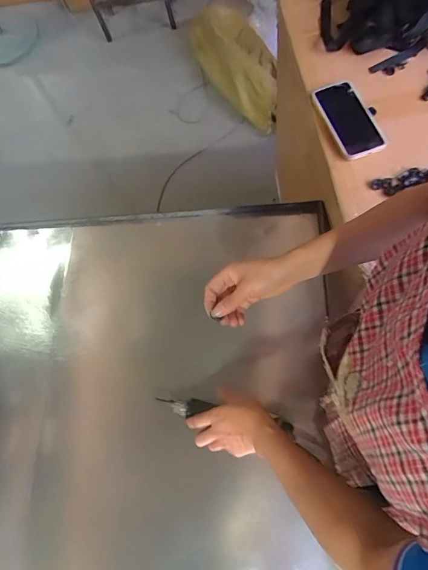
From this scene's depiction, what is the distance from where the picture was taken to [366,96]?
718 mm

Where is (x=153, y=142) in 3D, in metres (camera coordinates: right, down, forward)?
(-0.283, -0.674, 1.793)

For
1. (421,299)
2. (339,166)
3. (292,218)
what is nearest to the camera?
(421,299)

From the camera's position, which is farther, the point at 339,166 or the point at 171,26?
the point at 171,26

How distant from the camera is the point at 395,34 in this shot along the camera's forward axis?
745mm

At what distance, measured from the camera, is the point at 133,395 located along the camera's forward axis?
0.887 m

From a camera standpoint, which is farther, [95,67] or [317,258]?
[95,67]

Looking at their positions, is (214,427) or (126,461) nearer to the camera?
(214,427)

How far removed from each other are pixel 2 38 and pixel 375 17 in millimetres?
2321

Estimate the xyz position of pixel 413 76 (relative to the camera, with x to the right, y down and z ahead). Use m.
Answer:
(0.385, -0.401, 0.732)

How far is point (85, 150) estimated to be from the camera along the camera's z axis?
1.767 metres

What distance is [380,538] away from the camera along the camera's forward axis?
1.131 ft

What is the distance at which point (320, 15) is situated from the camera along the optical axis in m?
0.810

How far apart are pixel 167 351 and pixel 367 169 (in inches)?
23.16

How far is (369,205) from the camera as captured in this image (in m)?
0.649

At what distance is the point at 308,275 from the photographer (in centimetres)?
50.3

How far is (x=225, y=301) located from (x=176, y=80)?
5.767ft

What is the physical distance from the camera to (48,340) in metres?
0.814

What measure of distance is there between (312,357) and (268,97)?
1347 millimetres

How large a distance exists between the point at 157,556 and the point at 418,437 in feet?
2.003

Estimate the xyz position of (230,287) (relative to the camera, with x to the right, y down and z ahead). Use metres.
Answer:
(0.024, 0.003, 0.540)

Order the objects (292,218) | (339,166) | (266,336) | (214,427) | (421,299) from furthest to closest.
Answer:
(266,336), (292,218), (339,166), (214,427), (421,299)

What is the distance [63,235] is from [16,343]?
0.836ft
